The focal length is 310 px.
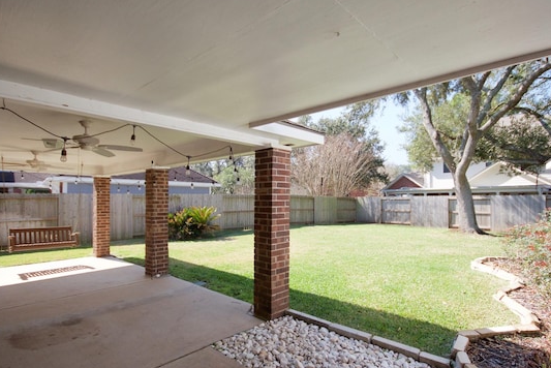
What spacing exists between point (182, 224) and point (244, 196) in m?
4.06

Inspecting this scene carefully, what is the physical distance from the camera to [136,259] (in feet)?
26.3

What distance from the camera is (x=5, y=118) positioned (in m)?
3.70

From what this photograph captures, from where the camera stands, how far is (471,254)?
8095mm

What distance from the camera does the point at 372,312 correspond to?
4.27 m

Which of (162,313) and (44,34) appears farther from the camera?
(162,313)

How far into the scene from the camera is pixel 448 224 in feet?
48.5

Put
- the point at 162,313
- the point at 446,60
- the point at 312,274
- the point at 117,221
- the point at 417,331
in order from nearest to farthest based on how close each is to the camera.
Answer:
the point at 446,60, the point at 417,331, the point at 162,313, the point at 312,274, the point at 117,221

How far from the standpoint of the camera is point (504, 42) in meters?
1.88

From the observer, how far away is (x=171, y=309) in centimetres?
445

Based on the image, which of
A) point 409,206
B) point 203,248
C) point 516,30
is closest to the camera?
point 516,30

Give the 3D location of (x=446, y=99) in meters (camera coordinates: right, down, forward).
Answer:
(8.23, -4.04, 14.97)

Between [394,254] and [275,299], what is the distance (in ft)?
17.2

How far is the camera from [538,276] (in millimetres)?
3958

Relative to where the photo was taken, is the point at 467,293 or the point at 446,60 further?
the point at 467,293

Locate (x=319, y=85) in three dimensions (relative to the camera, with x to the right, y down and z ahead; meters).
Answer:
(0.38, -0.83, 2.64)

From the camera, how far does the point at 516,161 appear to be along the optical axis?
1313 centimetres

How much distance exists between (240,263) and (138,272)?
2274 mm

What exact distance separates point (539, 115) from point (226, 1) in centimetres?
1560

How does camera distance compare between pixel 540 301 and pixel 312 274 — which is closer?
pixel 540 301

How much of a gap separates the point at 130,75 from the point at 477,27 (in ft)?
7.74

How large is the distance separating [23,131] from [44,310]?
8.34ft

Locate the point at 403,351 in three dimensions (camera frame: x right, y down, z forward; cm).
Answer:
(132, 173, 311)
